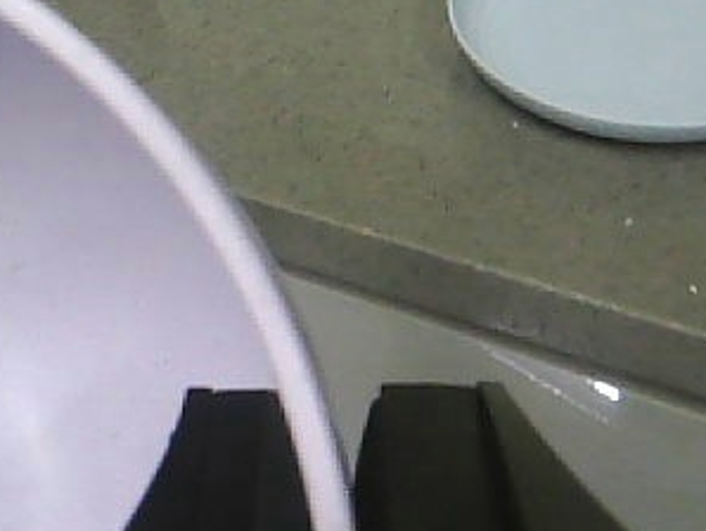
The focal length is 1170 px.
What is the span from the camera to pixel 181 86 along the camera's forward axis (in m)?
0.676

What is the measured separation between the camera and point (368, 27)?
0.712 meters

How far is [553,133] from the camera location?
2.069ft

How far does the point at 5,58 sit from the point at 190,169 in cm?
3.6

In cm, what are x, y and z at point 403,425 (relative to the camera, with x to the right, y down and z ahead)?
(0.5, 1.5, 11.2)

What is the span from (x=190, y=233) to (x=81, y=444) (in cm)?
4.0

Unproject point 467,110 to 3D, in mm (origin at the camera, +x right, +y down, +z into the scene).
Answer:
(64, -86, 649)

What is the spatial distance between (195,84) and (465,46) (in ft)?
0.519

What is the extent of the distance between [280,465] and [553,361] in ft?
1.627

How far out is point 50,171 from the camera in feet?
0.472

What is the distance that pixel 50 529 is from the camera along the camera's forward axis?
16.1cm

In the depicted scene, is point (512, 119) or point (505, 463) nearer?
point (505, 463)

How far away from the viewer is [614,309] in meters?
0.538

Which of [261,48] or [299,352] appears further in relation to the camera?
[261,48]

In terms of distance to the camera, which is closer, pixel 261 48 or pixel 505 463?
pixel 505 463

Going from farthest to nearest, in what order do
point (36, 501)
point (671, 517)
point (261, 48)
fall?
point (261, 48) → point (671, 517) → point (36, 501)

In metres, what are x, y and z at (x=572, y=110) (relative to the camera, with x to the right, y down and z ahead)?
(0.114, -0.080, 0.607)

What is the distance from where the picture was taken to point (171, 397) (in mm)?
150

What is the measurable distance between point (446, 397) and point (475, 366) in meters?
0.503

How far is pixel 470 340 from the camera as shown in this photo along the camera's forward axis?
1.985 feet

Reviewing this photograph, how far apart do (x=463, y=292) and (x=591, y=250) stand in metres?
0.065

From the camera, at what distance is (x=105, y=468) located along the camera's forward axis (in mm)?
158

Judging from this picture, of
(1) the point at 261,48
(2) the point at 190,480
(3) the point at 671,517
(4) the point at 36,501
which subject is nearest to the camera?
(2) the point at 190,480
